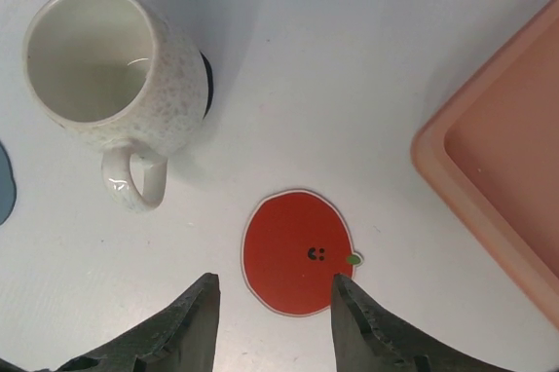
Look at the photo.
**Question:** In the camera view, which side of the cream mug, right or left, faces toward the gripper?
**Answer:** right

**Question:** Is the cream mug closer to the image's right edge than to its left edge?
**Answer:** no

